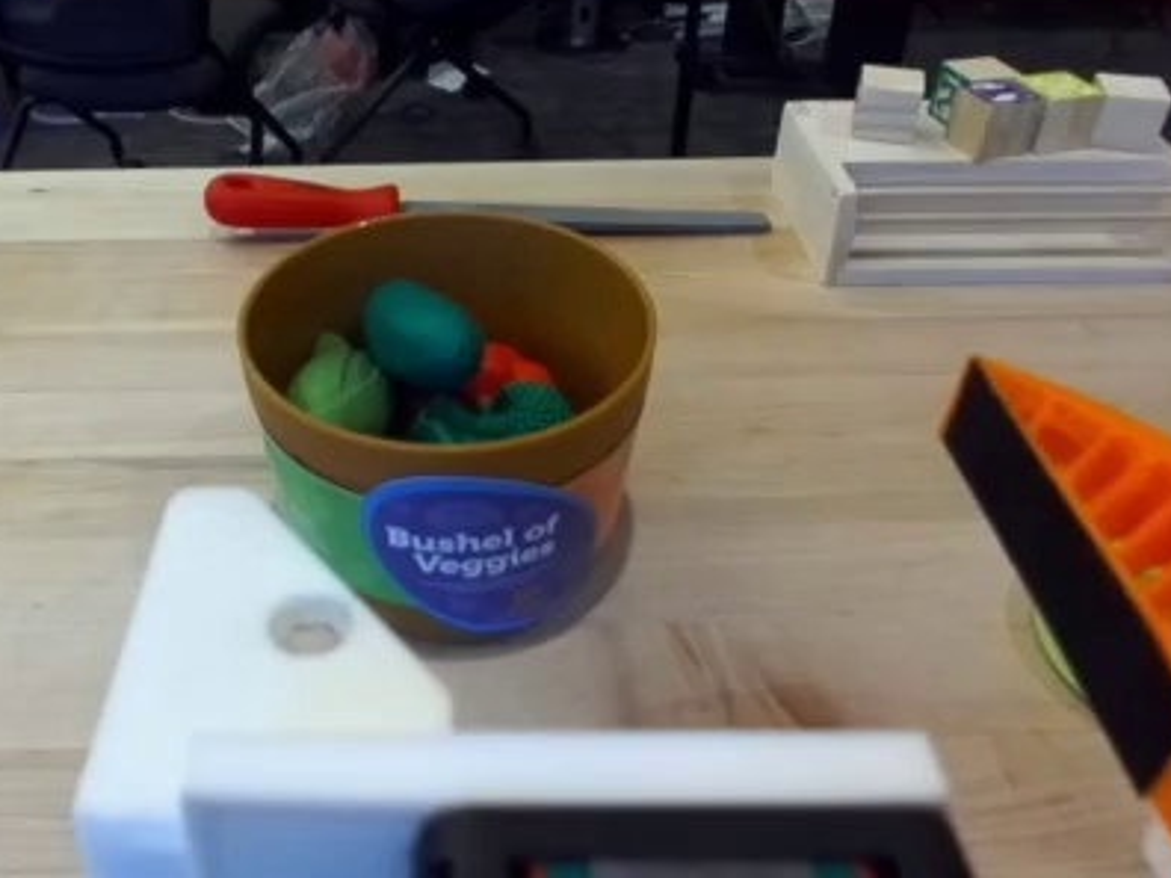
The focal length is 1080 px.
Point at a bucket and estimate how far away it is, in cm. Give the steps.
Position in the image: (462, 533)
Edge pixels: (264, 427), (634, 427)
Span in the image = 634 − 264 = 370 px
Actual span ≈ 11.2 cm
Distance from the camera = focal length × actual span ÷ span in the image = 1080 × 11.2 ÷ 370 = 32.7 cm
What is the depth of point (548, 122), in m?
2.817
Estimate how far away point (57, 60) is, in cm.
189.3
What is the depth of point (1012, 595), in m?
0.379
